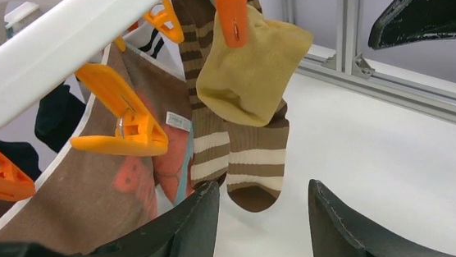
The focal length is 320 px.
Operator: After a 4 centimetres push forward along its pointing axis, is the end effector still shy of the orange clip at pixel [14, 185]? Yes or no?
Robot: No.
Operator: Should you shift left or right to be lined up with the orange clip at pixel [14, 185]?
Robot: The answer is left.
